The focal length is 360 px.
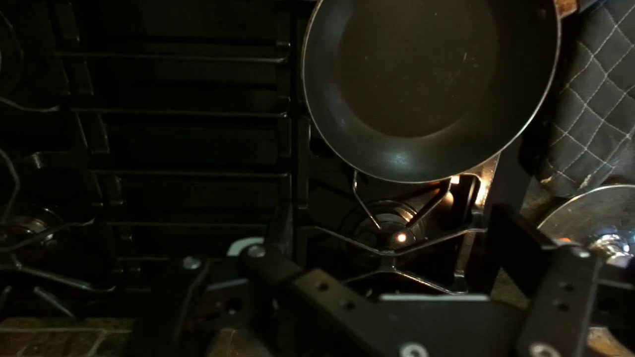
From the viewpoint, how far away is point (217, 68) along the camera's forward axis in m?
0.36

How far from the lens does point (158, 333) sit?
82 millimetres

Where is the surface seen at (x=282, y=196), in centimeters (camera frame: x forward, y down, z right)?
(41.6, 1.8, -4.2)

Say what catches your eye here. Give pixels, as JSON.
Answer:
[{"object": "clear round lid", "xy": [565, 215]}]

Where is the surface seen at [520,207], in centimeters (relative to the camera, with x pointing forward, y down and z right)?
(45.2, 3.3, 24.9)

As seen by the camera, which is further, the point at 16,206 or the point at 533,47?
the point at 16,206

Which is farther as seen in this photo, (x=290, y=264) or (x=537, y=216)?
(x=537, y=216)

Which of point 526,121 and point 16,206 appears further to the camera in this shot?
point 16,206

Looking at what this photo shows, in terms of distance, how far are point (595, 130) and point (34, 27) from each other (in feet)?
1.86

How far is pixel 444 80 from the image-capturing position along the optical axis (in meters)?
0.33

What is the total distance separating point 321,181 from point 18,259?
1.180 ft

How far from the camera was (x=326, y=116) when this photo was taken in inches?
12.58

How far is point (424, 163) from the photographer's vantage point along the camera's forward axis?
351 millimetres

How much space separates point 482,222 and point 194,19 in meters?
0.39

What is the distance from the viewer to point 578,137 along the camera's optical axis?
38.5 cm

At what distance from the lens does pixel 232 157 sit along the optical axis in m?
0.40

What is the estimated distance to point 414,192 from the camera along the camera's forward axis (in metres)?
0.43

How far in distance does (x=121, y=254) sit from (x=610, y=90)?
22.26 inches
